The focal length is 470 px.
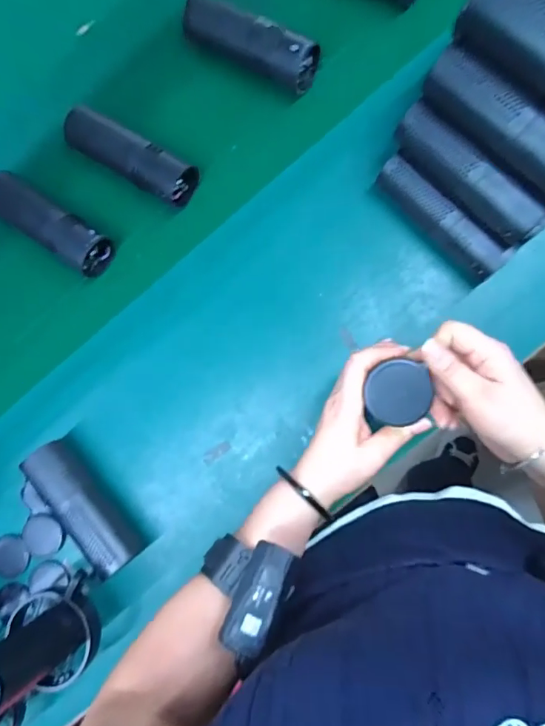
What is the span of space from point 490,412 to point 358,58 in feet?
1.784

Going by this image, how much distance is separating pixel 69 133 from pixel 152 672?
57.7 cm

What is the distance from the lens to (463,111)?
0.425m

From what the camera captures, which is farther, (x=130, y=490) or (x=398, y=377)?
(x=130, y=490)

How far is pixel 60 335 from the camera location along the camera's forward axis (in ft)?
2.409

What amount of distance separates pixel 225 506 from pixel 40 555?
236 mm

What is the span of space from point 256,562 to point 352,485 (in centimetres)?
9.8

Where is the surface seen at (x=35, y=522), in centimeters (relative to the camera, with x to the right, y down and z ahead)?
(-28.9, 19.4, 58.0)

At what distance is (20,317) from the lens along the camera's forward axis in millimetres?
708

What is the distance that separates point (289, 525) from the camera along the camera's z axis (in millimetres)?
364

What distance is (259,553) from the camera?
330 mm

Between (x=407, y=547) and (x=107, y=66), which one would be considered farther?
(x=107, y=66)

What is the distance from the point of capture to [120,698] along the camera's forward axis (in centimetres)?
30.7

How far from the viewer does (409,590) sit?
0.282 metres

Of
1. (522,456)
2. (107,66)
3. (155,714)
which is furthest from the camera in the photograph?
(107,66)

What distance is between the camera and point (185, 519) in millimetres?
565

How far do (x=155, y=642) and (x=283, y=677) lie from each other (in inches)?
7.10

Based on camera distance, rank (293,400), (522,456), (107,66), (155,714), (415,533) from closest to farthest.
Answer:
(155,714), (522,456), (415,533), (293,400), (107,66)

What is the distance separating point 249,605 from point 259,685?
0.111 m

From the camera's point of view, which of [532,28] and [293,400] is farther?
[293,400]

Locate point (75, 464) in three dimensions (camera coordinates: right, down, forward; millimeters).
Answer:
(-232, 120, 560)

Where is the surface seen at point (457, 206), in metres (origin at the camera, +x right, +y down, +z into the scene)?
(0.188, -0.158, 0.476)

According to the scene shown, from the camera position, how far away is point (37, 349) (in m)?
0.728
